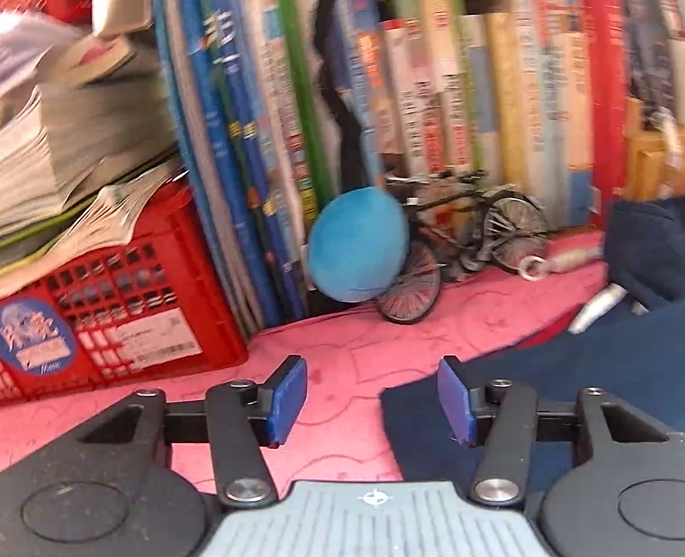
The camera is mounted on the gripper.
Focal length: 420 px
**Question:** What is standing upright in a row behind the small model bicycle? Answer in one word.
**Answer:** Books

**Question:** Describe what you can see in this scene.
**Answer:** A row of upright books lines the back of a surface covered in pink patterned cloth, with a small black model bicycle and a blue rounded object in front of them. On the left is a red plastic basket with papers or books piled in it, and on the right lies some dark navy fabric. A two-fingered gripper reaches in from the bottom of the picture.

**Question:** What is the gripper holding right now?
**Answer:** Nothing; its jaws are open and empty.

**Question:** How far would I have to move to get from pixel [683, 174] to the navy garment at [660, 368] in a straight line? Round it.
**Answer:** roughly 10 inches

**Question:** Tell me the distance from the viewpoint to the navy garment at [660, 368]. Round it.
**Answer:** roughly 6 inches

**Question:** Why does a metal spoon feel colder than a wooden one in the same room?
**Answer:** Metal conducts heat away from your hand faster than wood does.

